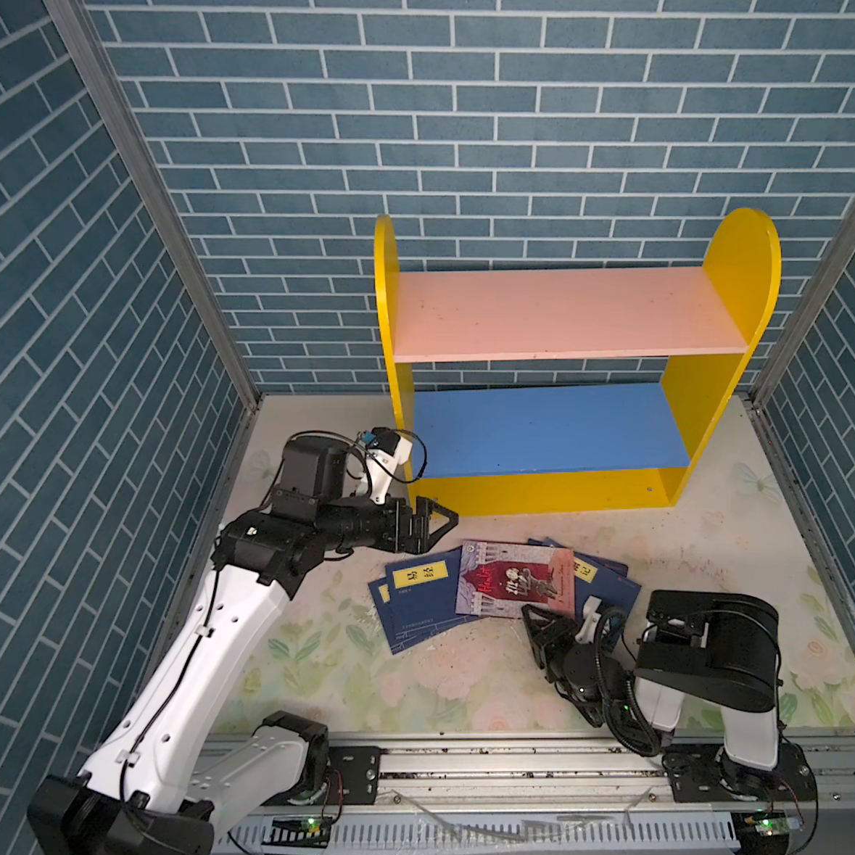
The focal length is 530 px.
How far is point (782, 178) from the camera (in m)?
0.908
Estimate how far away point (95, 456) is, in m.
0.780
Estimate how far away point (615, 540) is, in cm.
100.5
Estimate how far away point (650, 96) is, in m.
0.808
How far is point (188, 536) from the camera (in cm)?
104.2
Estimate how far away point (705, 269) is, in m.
0.869
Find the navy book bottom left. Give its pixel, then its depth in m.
(379, 589), 0.927 m
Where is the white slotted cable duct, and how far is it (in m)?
(386, 826), 0.716 m
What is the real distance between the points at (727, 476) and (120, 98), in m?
1.241
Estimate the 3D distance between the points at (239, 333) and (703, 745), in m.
1.141
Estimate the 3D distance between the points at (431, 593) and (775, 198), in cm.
90.6
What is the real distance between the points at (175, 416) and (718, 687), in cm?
97.3
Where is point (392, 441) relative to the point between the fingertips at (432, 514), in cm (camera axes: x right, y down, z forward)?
-4.4, -10.0, -6.0
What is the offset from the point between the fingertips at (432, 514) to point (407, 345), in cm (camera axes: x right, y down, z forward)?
-3.5, -23.1, 0.6
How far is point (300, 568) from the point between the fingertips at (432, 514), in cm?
24.1
